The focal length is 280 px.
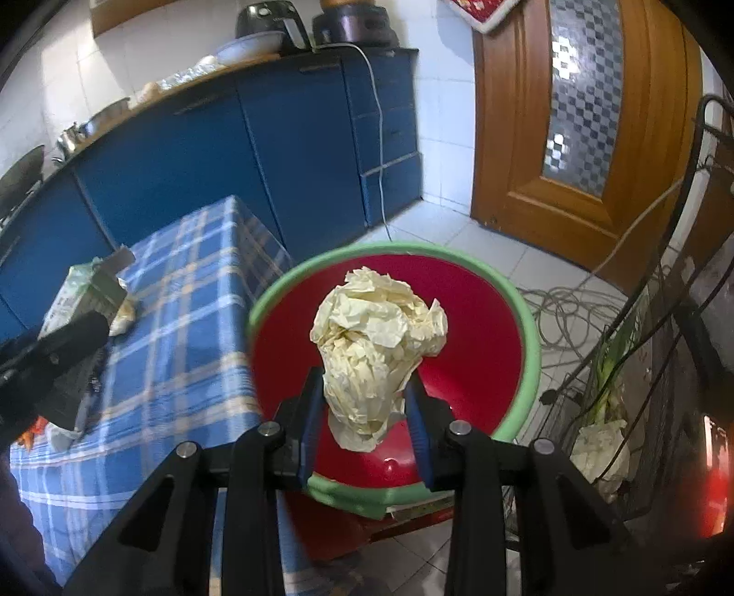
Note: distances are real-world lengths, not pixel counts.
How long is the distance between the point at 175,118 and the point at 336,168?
58.8cm

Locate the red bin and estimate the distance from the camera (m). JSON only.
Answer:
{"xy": [527, 330], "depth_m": 0.182}

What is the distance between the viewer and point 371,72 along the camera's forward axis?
762 mm

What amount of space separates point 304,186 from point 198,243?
62.2 centimetres

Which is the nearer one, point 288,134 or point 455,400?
point 455,400

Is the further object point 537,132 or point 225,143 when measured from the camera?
point 537,132

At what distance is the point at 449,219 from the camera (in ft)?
4.065

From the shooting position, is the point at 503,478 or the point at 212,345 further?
the point at 212,345

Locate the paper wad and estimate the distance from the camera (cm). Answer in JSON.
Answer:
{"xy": [376, 349], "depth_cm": 10.1}

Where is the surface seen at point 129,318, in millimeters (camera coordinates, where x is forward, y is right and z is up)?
(223, -249, -16)

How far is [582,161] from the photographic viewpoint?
66.6cm

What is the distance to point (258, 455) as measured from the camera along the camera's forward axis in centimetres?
6.4

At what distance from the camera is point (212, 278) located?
10.27 inches

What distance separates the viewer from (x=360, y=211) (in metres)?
1.120

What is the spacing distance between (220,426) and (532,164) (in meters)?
1.132

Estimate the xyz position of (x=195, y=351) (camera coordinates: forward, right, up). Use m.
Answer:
(0.198, -0.137, -0.040)

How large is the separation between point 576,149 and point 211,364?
112.8cm

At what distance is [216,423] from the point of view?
6.10 inches

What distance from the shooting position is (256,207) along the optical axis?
775 millimetres
